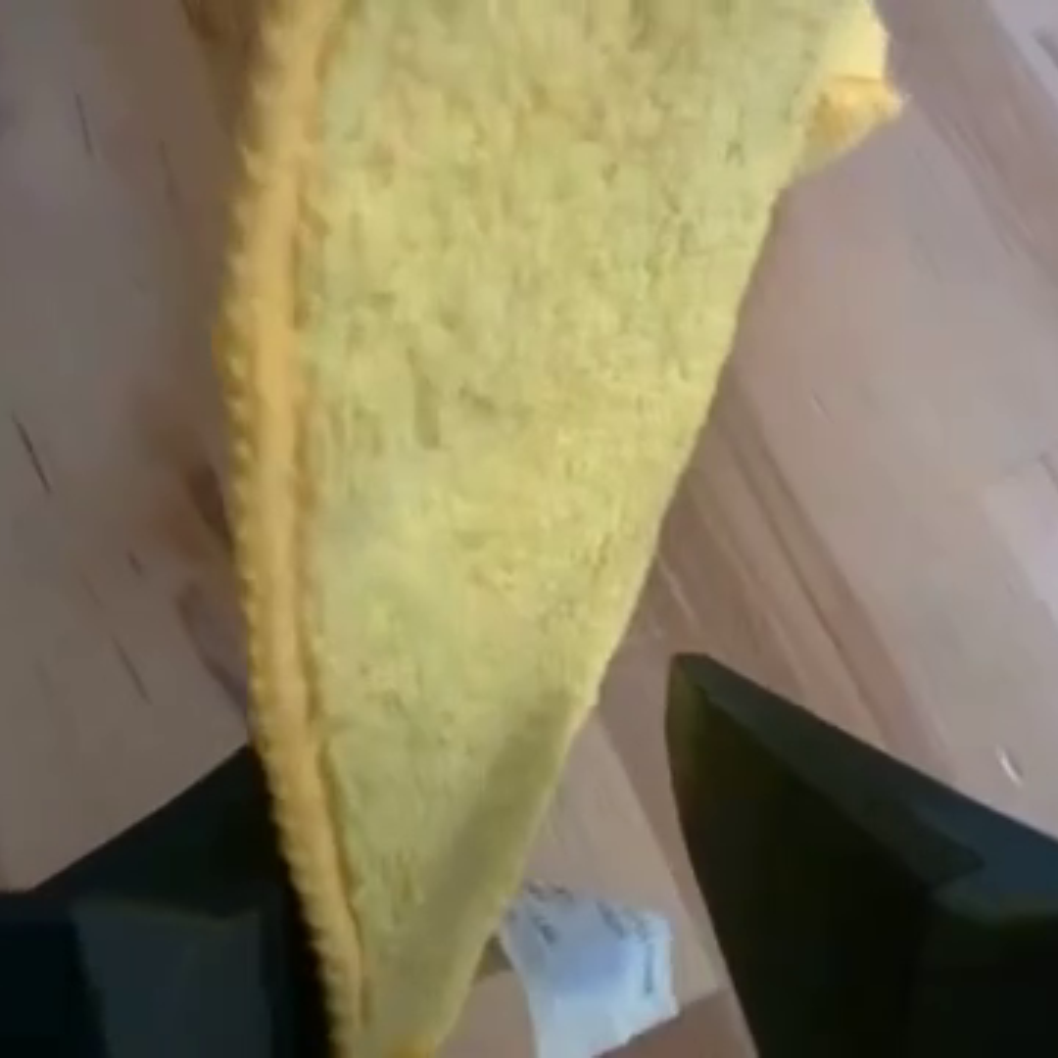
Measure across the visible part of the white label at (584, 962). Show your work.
True size ≈ 2.3 cm
Opposite edges: (524, 983), (669, 934)
Size in the image = √((669 - 524)² + (983 - 934)²) = 153 px
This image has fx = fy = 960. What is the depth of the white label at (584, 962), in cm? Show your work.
Distance = focal length × true size / size in the image = 960 × 2.3 / 153 = 14.4 cm
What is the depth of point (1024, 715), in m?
0.165
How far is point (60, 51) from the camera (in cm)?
18.6
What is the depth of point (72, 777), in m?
0.139
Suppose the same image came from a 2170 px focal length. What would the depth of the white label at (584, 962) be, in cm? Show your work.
Distance = focal length × true size / size in the image = 2170 × 2.3 / 153 = 32.6 cm
